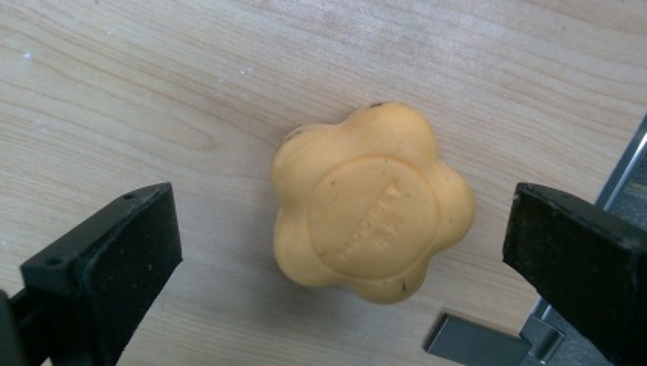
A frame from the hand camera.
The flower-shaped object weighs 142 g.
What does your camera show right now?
A flower-shaped object with raised lettering on top lies on a wood-grain surface between the two fingers of my gripper.
what depth is point column 600, row 298 at
Give it in centimeters. Round it. Write numbers in words.
six centimetres
What depth would a depth sensor at the camera report for the yellow flower-shaped soap seen at column 373, row 202, in centimeters? Round it. Write numbers in words.
nine centimetres
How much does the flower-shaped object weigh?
142 g
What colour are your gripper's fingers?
They are black.
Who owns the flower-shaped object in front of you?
I can't tell who owns it from the photo.
